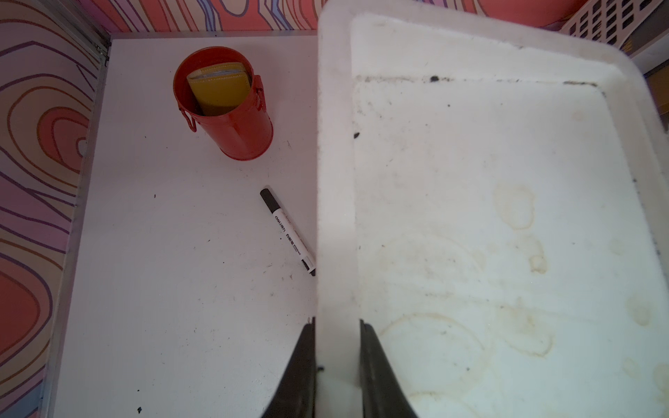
From this vantage point, how far off is the point at (x=370, y=389)? No need to be exact. Reply in plain English.
The point at (x=370, y=389) is at a depth of 6 centimetres.

I want the one farther from the camera, the point at (x=597, y=255) or the point at (x=249, y=39). Reply in plain English.
Comparing the point at (x=249, y=39) and the point at (x=597, y=255), the more distant object is the point at (x=249, y=39).

distance camera the point at (x=223, y=173)
No need to be exact. Reply in plain English.
Relative to the camera, the point at (x=223, y=173) sits at a depth of 37 centimetres.

Does the point at (x=125, y=223) fall at a range of less than 52 centimetres from the camera? True or false?
True.

